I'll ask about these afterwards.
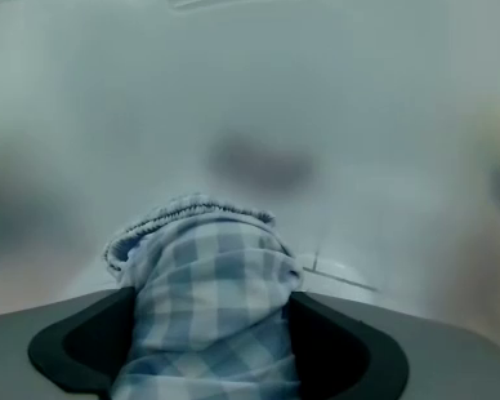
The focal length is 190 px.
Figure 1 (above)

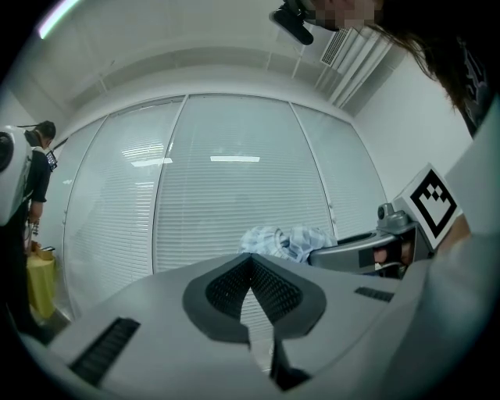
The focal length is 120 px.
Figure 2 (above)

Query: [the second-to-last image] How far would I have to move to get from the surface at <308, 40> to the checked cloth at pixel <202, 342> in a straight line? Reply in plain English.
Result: They're about 34.6 cm apart.
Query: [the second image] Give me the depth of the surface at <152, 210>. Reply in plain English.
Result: Close to 52.9 cm.
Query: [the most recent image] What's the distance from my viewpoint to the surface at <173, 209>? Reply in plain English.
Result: Approximately 56.0 cm.
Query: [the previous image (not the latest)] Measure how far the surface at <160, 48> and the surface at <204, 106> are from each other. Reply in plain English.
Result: roughly 14.1 cm
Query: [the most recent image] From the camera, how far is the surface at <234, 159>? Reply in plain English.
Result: Close to 71.7 cm.
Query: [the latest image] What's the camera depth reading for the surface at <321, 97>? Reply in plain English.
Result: Around 141.5 cm.
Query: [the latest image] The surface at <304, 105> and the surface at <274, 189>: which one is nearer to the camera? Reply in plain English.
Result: The surface at <274, 189>, it seems.
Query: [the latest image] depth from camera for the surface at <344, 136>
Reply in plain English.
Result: I'd say 107.6 cm.
